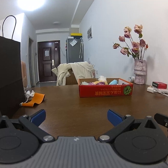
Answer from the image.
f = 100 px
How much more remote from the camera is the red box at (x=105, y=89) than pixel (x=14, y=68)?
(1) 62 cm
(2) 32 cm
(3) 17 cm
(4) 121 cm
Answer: (3) 17 cm
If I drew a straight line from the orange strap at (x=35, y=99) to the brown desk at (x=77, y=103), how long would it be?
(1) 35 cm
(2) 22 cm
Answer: (2) 22 cm
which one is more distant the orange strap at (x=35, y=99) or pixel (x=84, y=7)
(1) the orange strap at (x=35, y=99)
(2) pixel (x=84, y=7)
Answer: (2) pixel (x=84, y=7)
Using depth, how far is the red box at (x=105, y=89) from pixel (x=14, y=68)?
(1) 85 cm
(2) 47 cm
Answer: (2) 47 cm
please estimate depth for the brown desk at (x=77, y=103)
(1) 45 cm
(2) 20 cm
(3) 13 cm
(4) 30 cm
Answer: (1) 45 cm
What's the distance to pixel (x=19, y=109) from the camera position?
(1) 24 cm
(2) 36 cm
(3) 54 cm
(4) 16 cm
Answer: (2) 36 cm
